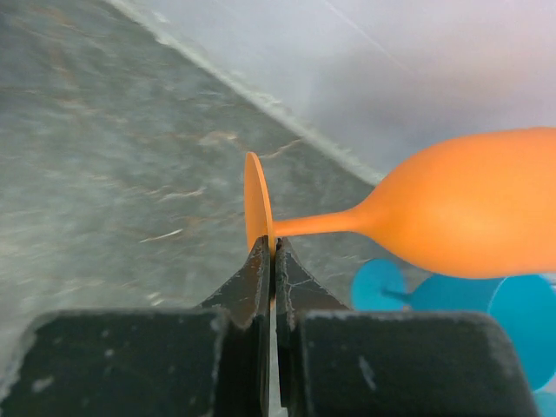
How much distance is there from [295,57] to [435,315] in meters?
0.271

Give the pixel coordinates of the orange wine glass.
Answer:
(469, 204)

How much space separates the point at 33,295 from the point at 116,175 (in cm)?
11.4

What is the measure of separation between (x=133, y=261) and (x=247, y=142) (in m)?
0.155

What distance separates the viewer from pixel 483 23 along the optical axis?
0.609ft

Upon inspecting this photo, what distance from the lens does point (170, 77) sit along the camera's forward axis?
316 millimetres

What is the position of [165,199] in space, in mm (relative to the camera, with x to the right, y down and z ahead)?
(-102, -9, 308)

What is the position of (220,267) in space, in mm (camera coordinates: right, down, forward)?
(-55, 55, 322)

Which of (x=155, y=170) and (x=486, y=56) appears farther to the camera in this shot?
(x=155, y=170)

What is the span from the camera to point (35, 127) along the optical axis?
273 mm

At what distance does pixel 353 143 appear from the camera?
0.347 m

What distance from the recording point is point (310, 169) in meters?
0.366

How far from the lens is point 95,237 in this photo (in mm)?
284

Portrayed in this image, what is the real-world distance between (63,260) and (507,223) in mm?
305

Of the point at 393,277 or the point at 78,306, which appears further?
the point at 393,277

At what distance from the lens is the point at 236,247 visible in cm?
33.0

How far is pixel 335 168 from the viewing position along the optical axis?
37.9 centimetres

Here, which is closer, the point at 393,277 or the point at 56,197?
the point at 56,197
